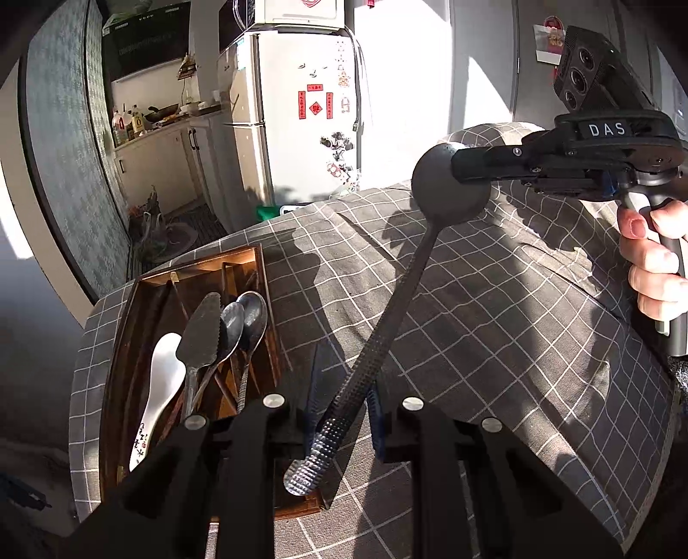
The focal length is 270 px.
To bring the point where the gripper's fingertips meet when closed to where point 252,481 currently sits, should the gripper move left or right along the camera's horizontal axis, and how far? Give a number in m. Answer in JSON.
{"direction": "left", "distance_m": 0.020}

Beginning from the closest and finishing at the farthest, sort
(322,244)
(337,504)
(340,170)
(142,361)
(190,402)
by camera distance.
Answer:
1. (337,504)
2. (190,402)
3. (142,361)
4. (322,244)
5. (340,170)

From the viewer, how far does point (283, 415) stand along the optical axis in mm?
74

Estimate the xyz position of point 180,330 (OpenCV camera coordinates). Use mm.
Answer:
(-165, 47, 233)

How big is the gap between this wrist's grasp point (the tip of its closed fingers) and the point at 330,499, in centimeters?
11.0

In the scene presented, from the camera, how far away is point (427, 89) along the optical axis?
69.2cm

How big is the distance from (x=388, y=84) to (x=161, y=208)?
1.810m

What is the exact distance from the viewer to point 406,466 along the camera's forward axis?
0.150 metres

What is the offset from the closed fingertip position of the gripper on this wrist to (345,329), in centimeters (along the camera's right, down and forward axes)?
(0.3, 0.6, 11.2)

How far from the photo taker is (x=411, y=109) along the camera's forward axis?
76.4 centimetres

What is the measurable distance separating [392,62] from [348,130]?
1.057ft

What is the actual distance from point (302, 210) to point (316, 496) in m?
0.403

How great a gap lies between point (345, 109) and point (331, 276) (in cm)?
80.1

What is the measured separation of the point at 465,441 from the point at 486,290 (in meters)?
0.252

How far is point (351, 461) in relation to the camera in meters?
0.156

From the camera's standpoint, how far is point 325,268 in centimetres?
31.0

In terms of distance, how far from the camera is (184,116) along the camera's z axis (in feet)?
4.603

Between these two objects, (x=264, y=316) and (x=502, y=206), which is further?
(x=502, y=206)

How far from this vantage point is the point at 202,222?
1646 mm

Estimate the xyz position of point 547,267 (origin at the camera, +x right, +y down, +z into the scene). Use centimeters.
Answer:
(30.4, -2.5, 30.3)

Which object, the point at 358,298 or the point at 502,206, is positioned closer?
the point at 358,298

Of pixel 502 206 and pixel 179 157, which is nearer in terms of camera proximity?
pixel 502 206

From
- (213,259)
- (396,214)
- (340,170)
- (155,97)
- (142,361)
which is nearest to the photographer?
(142,361)

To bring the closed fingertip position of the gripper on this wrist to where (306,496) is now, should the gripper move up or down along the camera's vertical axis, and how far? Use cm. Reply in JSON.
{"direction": "down", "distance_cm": 8.7}

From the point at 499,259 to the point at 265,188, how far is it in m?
0.745

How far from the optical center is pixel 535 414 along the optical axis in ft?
0.524

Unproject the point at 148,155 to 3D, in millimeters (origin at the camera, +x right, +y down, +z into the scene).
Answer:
(-1400, -939, 1358)
